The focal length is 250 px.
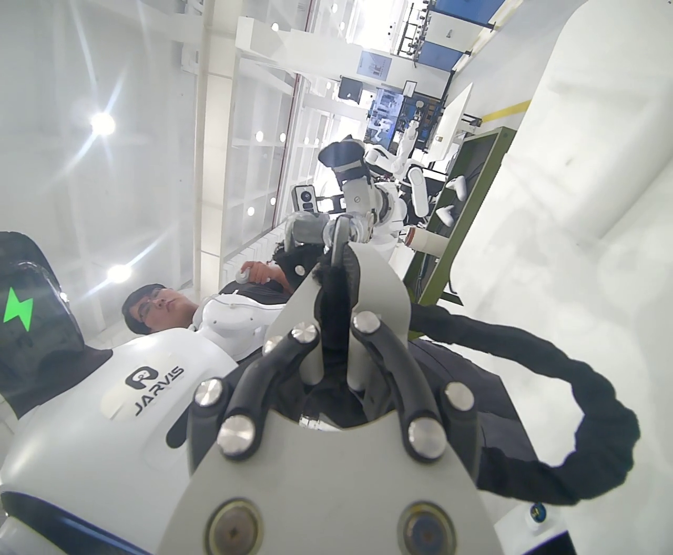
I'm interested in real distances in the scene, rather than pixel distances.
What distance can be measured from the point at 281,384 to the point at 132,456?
305 mm

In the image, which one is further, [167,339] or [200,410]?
[167,339]

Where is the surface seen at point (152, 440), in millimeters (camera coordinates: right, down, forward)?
(-200, 191, 263)

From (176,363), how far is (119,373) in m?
0.07

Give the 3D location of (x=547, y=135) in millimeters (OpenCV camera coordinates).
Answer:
(349, -216, 389)

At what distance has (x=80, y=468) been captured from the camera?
8.77 inches

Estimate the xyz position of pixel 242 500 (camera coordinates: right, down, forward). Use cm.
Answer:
(-1.8, 4.5, 4.6)

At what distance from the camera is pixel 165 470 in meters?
0.26

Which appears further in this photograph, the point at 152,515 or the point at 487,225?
the point at 487,225

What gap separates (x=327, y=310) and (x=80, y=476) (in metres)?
0.33

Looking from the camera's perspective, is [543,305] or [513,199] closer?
[543,305]

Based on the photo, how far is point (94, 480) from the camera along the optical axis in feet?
0.72

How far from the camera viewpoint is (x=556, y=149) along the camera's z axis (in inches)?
14.10

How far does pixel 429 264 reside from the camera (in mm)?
1026

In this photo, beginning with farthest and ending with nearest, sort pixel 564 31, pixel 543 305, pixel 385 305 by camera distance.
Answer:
pixel 564 31 > pixel 543 305 > pixel 385 305

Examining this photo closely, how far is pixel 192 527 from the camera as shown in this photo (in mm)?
42

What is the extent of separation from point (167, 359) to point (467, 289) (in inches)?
22.14

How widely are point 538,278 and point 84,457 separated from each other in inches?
23.03

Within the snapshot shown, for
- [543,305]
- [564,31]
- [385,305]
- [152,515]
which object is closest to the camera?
[385,305]

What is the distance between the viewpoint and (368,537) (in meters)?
0.04

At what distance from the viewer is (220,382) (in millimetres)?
72

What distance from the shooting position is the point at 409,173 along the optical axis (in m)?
2.23

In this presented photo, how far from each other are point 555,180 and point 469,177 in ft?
1.90
